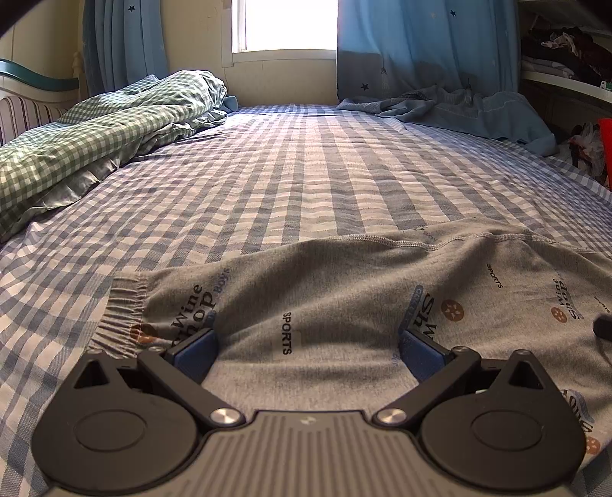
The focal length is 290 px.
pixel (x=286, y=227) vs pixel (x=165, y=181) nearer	pixel (x=286, y=227)
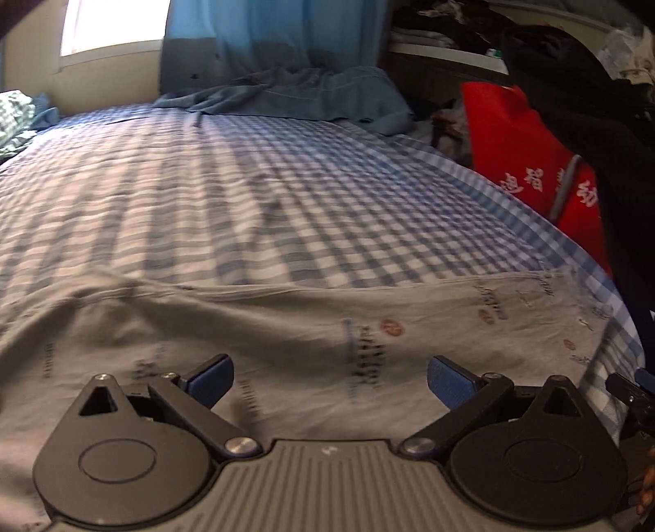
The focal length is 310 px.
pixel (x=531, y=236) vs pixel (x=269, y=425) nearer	pixel (x=269, y=425)
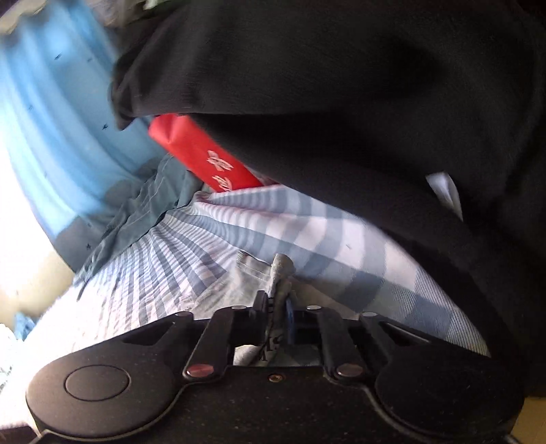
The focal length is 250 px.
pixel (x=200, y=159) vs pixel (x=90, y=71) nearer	pixel (x=200, y=159)
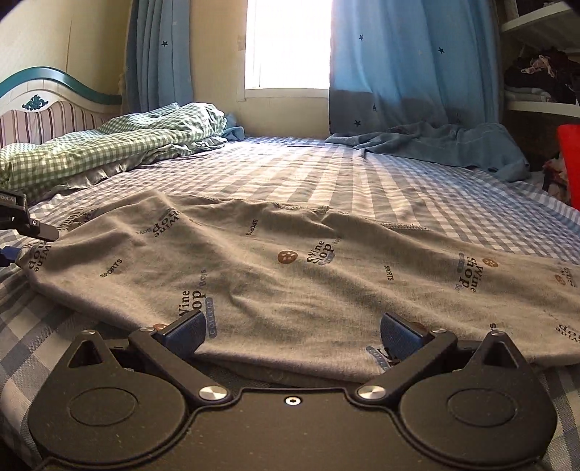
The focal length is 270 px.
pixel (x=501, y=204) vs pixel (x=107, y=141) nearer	pixel (x=501, y=204)
